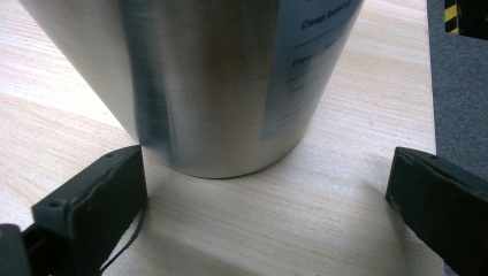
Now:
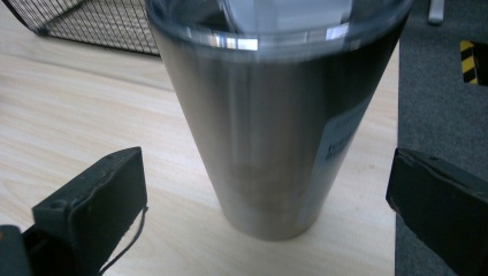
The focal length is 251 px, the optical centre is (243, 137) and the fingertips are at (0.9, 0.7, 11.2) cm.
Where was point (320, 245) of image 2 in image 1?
[304, 183]
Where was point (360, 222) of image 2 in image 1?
[377, 143]
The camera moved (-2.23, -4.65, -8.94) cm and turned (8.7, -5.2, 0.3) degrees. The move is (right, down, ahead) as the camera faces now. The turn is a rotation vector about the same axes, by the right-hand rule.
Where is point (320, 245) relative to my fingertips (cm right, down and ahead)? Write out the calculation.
Match in image 1: (304, 183)
Lens distortion: small
Without the rotation = (304, 183) rotated by (-8.7, 5.2, -0.3) degrees = (332, 225)
Parallax in y = 225 − 245 = -20 px
Pixels from centre = 225 − 137 = 88 px
Depth = (focal length × move down − pixels from centre × move ahead) ÷ parallax = (251 × (-4.65) − 88 × (-8.94)) ÷ (-20) = (-1167.15 − (-786.72)) ÷ (-20) = -380.43 ÷ (-20) = 19.0 cm
Right of the camera = (x − centre x) × depth ÷ focal length = (320 − 243) × 19.0 ÷ 251 = 5.8 cm
Down from the camera = (y − centre y) × depth ÷ focal length = (245 − 137) × 19.0 ÷ 251 = 8.2 cm
Offset = (right, down, depth) − fingertips = (5.8, 8.2, 19.0) − (0.9, 0.7, 11.2) = (4.9, 7.5, 7.8) cm
Between the fingers? no
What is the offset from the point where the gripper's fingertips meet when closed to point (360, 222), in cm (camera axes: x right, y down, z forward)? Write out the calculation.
Match in image 1: (377, 143)
Lens distortion: small
Without the rotation = (377, 143) rotated by (-8.7, 5.2, -0.3) degrees = (410, 182)
Parallax in x = 410 − 360 = 50 px
Pixels from centre = 410 − 243 = 167 px
Depth = (focal length × move right − pixels from centre × move ahead) ÷ parallax = (251 × (-2.23) − 167 × (-8.94)) ÷ 50 = (-559.73 − (-1492.98)) ÷ 50 = 933.25 ÷ 50 = 18.7 cm
Right of the camera = (x − centre x) × depth ÷ focal length = (360 − 243) × 18.7 ÷ 251 = 8.7 cm
Down from the camera = (y − centre y) × depth ÷ focal length = (222 − 137) × 18.7 ÷ 251 = 6.3 cm
Offset = (right, down, depth) − fingertips = (8.7, 6.3, 18.7) − (0.9, 0.7, 11.2) = (7.8, 5.6, 7.5) cm
Between the fingers? no
